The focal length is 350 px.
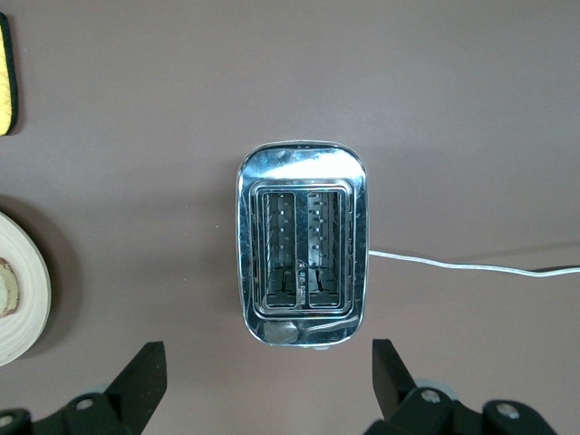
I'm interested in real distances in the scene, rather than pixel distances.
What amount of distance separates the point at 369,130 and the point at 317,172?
215 millimetres

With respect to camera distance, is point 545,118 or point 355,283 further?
point 545,118

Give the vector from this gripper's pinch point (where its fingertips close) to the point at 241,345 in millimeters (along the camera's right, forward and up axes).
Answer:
(-80, 463, -167)

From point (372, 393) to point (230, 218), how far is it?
0.41m

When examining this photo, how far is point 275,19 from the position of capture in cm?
53.9

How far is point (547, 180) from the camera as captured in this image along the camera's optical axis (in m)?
0.58

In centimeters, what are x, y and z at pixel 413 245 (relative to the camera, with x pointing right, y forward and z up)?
(20.6, 59.4, -4.5)

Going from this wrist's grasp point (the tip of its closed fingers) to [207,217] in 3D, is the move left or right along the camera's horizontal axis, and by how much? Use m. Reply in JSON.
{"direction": "left", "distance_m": 0.131}

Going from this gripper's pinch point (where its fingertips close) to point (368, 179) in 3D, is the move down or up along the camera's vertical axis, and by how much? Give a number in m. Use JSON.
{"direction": "up", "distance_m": 0.124}

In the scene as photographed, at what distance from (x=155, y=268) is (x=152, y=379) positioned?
19.75 inches

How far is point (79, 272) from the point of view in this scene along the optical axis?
60.6cm

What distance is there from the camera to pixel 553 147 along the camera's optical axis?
56.8 centimetres

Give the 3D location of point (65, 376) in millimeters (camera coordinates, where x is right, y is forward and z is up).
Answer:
(-416, 638, -290)

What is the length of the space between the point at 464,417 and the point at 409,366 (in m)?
0.59

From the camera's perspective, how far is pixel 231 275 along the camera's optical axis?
60.6cm

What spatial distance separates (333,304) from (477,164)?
0.35 m

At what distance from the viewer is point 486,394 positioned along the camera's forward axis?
640 millimetres

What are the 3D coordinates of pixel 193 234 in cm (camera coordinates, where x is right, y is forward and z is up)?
(-16.7, 59.4, -2.6)

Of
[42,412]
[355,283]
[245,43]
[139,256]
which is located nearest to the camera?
[355,283]

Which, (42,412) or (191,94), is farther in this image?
(42,412)

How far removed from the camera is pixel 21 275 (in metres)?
0.58

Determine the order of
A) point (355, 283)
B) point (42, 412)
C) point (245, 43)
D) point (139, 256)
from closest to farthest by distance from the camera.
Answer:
point (355, 283)
point (245, 43)
point (139, 256)
point (42, 412)

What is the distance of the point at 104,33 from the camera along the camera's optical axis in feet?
1.78

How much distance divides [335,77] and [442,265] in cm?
36.1

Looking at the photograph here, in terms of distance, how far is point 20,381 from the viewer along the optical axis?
25.18 inches

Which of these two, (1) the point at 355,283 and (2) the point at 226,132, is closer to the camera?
(1) the point at 355,283

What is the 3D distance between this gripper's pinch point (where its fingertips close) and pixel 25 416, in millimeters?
91
